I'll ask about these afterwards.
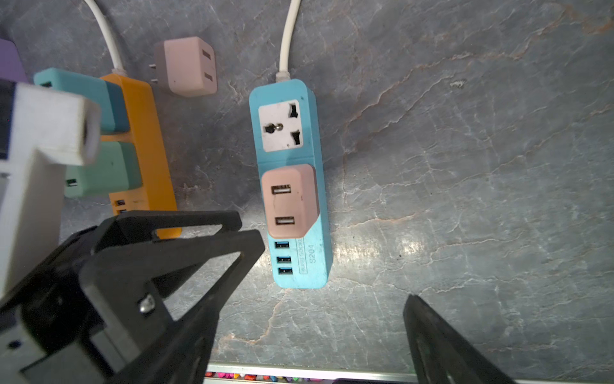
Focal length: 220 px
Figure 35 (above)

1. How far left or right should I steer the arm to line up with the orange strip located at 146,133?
Left: 6.3 in
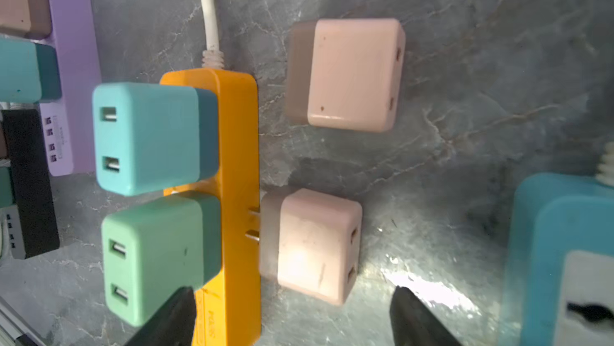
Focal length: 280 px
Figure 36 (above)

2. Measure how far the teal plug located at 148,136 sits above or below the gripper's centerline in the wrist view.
Up: 1.6 in
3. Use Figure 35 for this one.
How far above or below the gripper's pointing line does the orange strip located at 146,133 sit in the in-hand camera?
Up: 1.3 in
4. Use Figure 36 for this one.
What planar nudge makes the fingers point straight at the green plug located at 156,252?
Left: 2.1 in / up: 0.0 in
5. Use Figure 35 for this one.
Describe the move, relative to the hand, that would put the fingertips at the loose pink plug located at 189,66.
Left: 4.0 in / up: 3.5 in / forward: 5.8 in
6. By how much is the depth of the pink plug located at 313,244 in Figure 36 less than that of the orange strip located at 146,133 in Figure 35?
3.6 in
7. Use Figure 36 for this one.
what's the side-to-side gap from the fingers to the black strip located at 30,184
Left: 11.6 in
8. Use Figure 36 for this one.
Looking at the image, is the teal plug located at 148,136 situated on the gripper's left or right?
Left
